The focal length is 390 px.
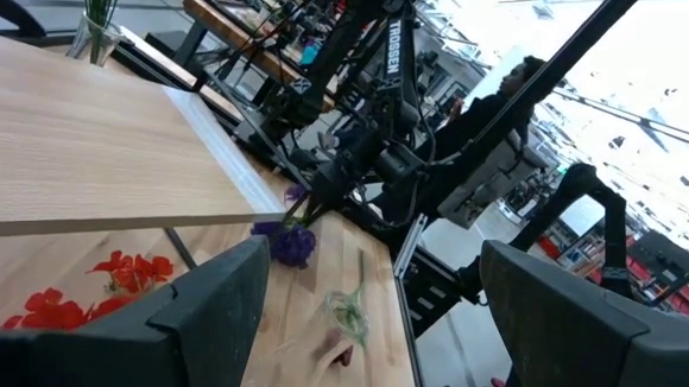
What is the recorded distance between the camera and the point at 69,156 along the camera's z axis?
24.9 centimetres

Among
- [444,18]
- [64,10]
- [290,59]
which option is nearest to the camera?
[290,59]

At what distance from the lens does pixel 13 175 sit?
21.1cm

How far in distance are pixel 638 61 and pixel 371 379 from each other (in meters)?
4.250

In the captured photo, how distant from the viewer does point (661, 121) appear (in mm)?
3487

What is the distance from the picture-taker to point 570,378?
0.236ft

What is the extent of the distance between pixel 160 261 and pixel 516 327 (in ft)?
1.264

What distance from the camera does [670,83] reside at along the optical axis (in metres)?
3.315

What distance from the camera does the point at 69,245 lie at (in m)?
0.373

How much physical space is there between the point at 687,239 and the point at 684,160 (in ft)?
2.203

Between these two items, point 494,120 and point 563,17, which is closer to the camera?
point 494,120

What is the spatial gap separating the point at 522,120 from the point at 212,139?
615 mm

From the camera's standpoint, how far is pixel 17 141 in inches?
9.06

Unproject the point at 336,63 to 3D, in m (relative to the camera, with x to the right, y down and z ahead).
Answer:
(-0.015, -0.248, 0.731)

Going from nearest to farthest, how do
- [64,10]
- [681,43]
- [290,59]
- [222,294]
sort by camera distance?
[222,294], [290,59], [64,10], [681,43]

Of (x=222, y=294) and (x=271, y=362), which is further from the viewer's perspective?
(x=271, y=362)

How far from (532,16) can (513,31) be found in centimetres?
22.9

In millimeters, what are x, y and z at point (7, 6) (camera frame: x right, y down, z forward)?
(-480, -267, 542)

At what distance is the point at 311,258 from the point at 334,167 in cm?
15.4

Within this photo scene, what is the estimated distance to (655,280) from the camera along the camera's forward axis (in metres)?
2.943

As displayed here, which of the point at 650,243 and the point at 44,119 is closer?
the point at 44,119

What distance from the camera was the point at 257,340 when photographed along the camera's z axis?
17.14 inches

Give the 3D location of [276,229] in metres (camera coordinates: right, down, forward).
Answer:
(-0.101, 0.053, 0.569)
